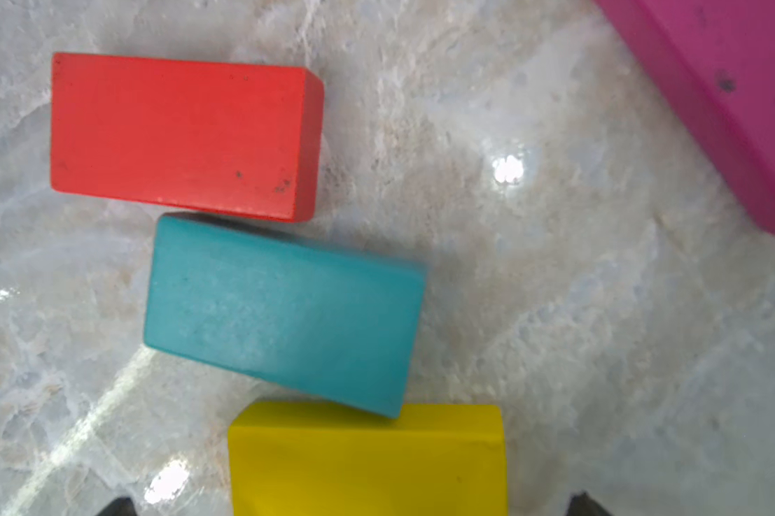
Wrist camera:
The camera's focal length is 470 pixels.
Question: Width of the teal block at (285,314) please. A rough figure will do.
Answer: approx. 0.03 m

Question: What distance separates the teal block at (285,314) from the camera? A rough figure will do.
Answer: approx. 0.10 m

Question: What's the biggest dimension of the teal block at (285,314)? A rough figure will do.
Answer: approx. 0.06 m

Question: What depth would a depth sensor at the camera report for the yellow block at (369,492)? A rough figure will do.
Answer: approx. 0.10 m

